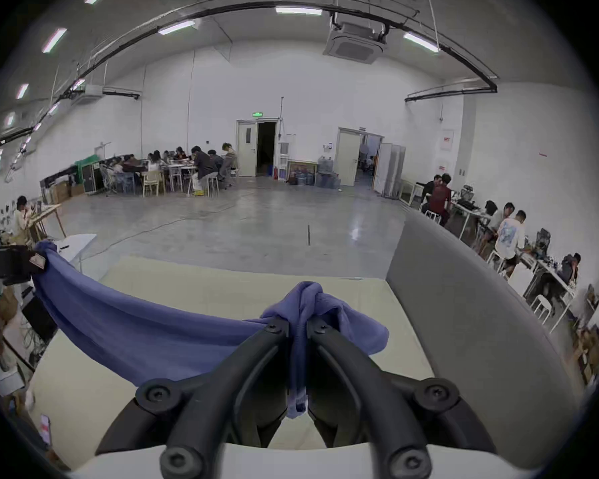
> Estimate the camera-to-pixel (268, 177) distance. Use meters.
~6.75 m.
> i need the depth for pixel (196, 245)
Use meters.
~2.23 m.
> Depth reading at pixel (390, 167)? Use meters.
~5.55 m.
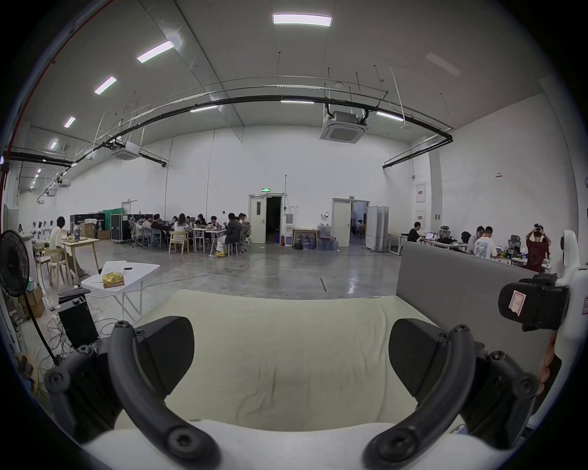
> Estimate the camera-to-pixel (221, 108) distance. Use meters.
~4.34 m.
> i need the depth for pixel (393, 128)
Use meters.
~5.78 m.
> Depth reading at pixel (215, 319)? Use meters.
~0.97 m.
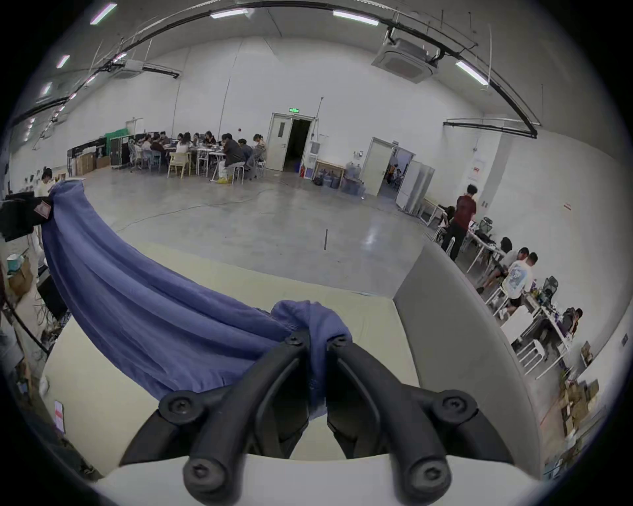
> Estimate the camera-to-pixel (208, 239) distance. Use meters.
~2.11 m.
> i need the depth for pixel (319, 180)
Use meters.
~5.91 m.
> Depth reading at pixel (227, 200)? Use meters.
~3.25 m.
